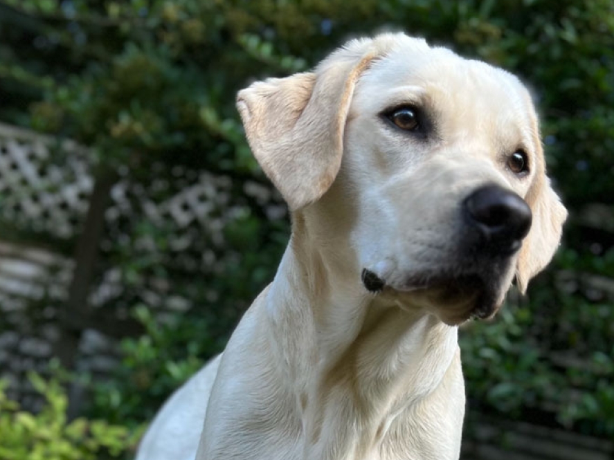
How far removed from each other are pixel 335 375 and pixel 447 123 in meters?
0.72

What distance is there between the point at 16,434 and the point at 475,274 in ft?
8.45

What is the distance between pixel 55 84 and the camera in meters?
5.16

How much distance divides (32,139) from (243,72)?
1761 mm

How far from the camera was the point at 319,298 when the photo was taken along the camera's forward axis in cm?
220

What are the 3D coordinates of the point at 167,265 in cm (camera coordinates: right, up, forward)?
(-81, -21, 487)

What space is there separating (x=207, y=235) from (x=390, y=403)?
9.39 feet

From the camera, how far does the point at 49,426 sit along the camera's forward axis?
3.83 metres

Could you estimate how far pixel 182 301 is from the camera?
4.95m

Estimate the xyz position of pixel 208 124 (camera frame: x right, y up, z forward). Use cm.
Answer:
(-52, 55, 435)

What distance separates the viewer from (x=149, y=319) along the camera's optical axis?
14.4ft

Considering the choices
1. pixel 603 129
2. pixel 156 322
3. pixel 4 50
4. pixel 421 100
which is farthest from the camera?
pixel 4 50

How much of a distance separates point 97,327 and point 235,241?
3.71 feet

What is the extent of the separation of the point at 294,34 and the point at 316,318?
2.60 metres

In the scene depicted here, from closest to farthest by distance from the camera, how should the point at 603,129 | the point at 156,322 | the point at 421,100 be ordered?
the point at 421,100, the point at 603,129, the point at 156,322

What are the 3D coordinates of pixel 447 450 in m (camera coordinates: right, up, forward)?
(0.37, -0.58, 2.18)

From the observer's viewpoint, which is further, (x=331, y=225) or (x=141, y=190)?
(x=141, y=190)

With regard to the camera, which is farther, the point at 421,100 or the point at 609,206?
the point at 609,206

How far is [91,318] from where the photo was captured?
16.5 feet

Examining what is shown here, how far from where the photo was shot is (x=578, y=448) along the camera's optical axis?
466 centimetres

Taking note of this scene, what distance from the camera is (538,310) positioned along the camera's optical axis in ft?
14.1

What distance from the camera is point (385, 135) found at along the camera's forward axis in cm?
201
